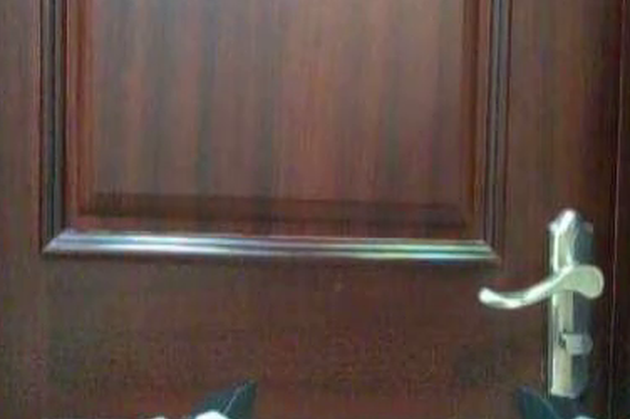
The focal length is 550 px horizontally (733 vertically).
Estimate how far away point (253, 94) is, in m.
0.521
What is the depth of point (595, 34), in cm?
53.1
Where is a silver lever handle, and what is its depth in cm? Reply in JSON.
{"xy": [583, 279], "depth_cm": 49.7}
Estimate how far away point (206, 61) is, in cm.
51.6
